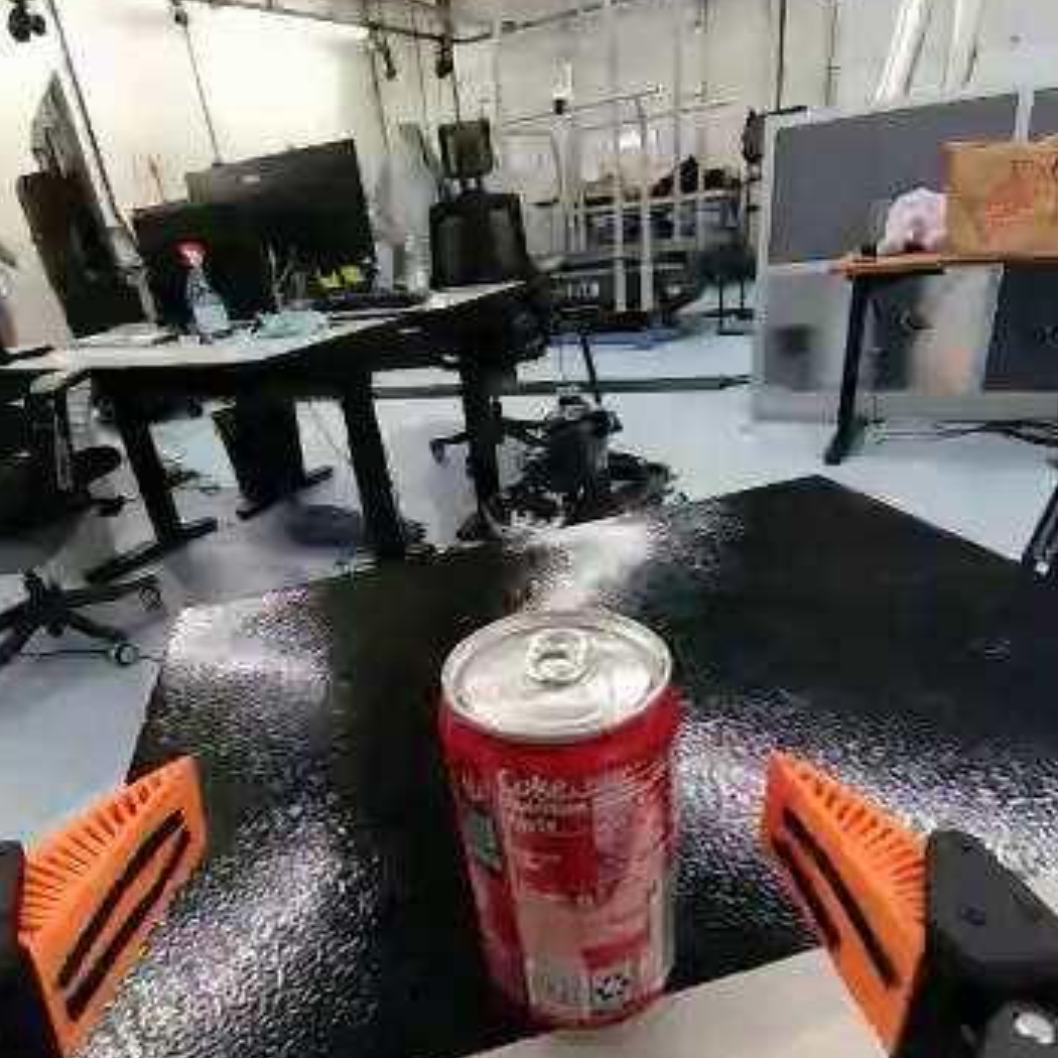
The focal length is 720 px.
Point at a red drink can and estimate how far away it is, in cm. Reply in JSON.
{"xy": [557, 696], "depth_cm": 16.2}
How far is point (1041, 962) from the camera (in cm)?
11.3
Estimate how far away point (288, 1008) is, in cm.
21.1
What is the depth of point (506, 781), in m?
0.157
